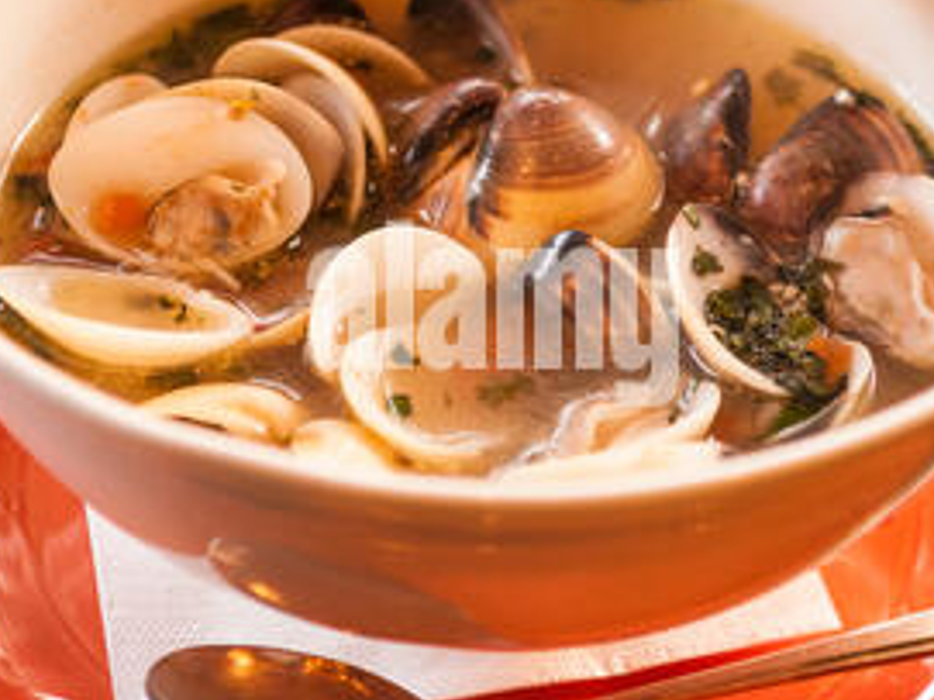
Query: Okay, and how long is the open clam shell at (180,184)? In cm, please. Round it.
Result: The true length of the open clam shell at (180,184), not its pixel size, is 5 cm.
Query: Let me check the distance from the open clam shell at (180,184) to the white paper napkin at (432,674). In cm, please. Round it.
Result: A straight line from the open clam shell at (180,184) to the white paper napkin at (432,674) would be 12 cm long.
